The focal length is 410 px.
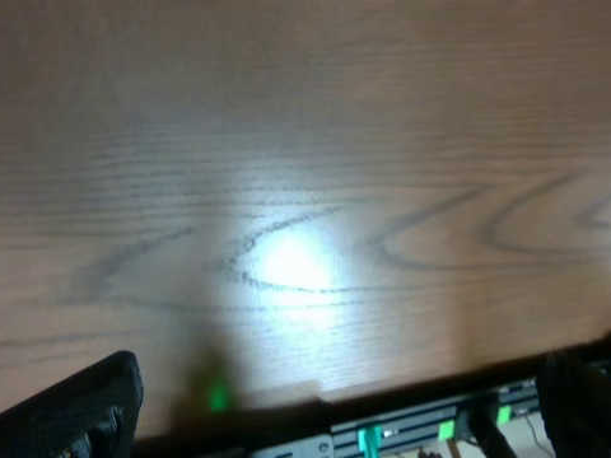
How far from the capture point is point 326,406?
38.6 centimetres

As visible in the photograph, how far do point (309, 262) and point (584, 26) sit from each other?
0.831 feet

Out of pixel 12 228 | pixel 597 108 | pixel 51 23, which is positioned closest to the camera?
pixel 51 23

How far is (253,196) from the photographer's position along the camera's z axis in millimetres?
281

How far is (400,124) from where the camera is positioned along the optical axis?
0.276 metres

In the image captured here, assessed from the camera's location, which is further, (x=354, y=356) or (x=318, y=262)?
(x=354, y=356)

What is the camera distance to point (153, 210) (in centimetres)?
27.3

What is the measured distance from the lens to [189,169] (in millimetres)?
266

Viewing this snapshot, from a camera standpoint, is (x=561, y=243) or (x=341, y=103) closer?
(x=341, y=103)

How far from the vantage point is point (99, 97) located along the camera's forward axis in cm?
23.9

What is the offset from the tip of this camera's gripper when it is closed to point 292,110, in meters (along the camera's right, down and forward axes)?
(-0.014, -0.108, 0.165)

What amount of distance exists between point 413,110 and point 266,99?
97mm

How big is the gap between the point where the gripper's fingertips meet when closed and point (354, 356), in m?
0.283

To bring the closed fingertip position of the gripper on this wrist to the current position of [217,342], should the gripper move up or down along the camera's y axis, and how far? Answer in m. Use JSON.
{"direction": "down", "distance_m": 0.055}

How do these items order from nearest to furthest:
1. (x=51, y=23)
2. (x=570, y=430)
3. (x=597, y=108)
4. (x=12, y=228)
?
(x=570, y=430)
(x=51, y=23)
(x=12, y=228)
(x=597, y=108)

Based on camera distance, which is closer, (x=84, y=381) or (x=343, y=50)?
(x=84, y=381)

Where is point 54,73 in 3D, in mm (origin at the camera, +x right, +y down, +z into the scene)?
(-134, -84, 230)

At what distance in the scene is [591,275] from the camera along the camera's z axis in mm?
375

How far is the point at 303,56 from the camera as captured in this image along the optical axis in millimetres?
247

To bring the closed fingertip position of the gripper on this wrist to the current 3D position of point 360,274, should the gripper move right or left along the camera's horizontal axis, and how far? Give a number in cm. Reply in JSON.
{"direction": "right", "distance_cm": 3.8}

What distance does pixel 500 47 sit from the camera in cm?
26.4

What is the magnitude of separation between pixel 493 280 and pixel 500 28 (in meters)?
0.204

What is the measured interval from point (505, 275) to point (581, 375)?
303mm

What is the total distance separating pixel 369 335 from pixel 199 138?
0.702 ft

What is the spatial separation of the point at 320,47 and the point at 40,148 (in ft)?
0.562

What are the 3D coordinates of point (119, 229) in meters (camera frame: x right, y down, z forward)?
(-0.119, 0.000, 0.275)

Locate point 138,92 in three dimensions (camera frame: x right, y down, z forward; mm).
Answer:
(-94, -77, 241)
